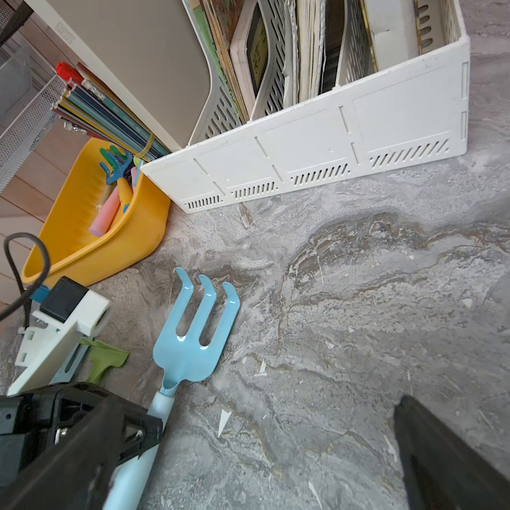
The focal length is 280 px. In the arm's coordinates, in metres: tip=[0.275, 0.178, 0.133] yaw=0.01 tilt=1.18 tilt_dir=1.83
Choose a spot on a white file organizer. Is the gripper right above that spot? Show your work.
White file organizer: at (389, 121)
Spot straight below the gripper: (363, 447)
Error right in the image ≈ 0.077 m
Error up in the image ≈ 0.202 m
Image right, in the arm's axes = (cos(yaw), sin(yaw)) = (cos(0.01), sin(0.01)) = (1.000, 0.010)
Image up, in the arm's axes = (-sin(yaw), cos(yaw)) = (-0.010, 1.000)
Move = error right · image right + error up · image up = 0.077 · (1.000, 0.010) + 0.202 · (-0.010, 1.000) = (0.075, 0.203) m
New position = tip + move = (0.275, 0.178) + (0.075, 0.203) = (0.350, 0.381) m
Distance to move = √(0.075² + 0.203²) = 0.216 m
Lined up (within 0.02 m)? 0.216 ≥ 0.02, so no
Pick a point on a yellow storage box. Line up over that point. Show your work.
Yellow storage box: at (86, 257)
Spot straight below the gripper: (363, 447)
Error right in the image ≈ -0.300 m
Error up in the image ≈ 0.199 m
Image right, in the arm's axes = (cos(yaw), sin(yaw)) = (cos(0.01), sin(0.01)) = (1.000, 0.010)
Image up, in the arm's axes = (-sin(yaw), cos(yaw)) = (-0.010, 1.000)
Move = error right · image right + error up · image up = -0.300 · (1.000, 0.010) + 0.199 · (-0.010, 1.000) = (-0.302, 0.196) m
New position = tip + move = (0.275, 0.178) + (-0.302, 0.196) = (-0.027, 0.374) m
Distance to move = √((-0.302)² + 0.196²) = 0.360 m
Lined up already (within 0.02 m)? 0.360 ≥ 0.02, so no
